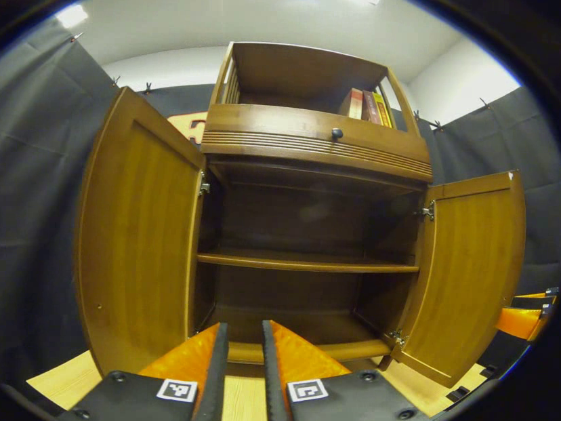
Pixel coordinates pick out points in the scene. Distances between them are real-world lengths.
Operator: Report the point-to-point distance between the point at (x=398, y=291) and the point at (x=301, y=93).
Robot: 37.7 in
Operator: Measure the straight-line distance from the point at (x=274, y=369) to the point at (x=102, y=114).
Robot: 50.3 in
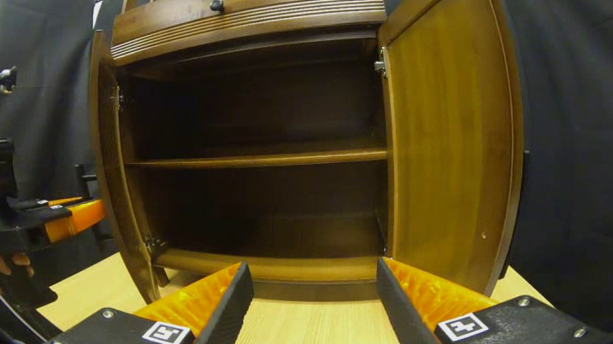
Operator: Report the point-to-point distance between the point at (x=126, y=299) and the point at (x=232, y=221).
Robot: 19.1 in
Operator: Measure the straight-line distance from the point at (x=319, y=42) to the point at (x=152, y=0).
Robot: 22.8 in
